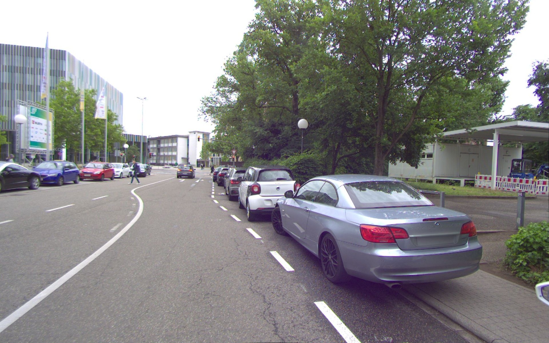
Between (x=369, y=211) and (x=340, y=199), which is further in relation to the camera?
(x=340, y=199)

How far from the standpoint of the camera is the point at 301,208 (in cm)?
504

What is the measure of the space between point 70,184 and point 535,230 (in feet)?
65.8

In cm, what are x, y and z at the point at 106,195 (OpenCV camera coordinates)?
(-682, 86, 1130)

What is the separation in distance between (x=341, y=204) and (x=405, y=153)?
14.9m

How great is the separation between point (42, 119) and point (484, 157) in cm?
3874

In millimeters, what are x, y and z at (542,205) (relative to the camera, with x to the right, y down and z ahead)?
(11753, 1337, 12434)

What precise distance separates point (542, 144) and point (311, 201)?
123 ft

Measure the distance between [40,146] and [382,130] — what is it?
2581cm

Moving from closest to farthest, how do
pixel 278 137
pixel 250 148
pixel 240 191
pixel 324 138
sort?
pixel 240 191 < pixel 324 138 < pixel 278 137 < pixel 250 148

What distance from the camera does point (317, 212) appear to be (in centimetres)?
432

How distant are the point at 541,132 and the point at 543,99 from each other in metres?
11.0

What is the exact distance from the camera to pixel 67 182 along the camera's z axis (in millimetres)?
17403

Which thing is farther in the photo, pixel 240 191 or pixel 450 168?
pixel 450 168

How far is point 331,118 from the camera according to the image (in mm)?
16109

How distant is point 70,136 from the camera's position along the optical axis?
38.7 metres

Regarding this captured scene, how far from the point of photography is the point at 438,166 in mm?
26146

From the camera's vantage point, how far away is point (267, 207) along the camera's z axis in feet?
25.6

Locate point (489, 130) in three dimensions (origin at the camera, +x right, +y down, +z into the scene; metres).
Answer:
(17.95, -3.50, 23.79)

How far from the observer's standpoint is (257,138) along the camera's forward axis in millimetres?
21261

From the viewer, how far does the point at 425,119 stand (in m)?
15.5

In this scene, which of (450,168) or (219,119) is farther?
(219,119)

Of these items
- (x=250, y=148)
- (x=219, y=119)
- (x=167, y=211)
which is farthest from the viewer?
(x=250, y=148)
